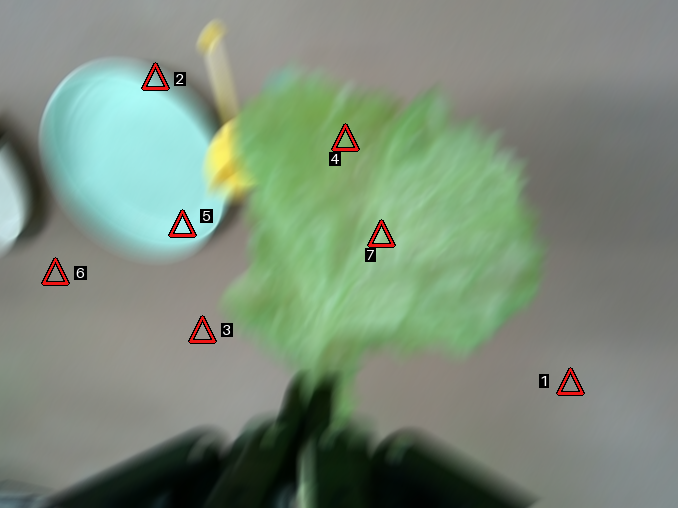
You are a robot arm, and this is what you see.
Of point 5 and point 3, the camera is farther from point 3.
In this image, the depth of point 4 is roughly 5.0 inches.
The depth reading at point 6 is 21.5 inches.
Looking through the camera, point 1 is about 20.0 inches away.
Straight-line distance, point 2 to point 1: 23.0 inches.
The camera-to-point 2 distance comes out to 15.7 inches.
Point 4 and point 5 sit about 15.1 inches from each other.
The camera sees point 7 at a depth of 5.2 inches.
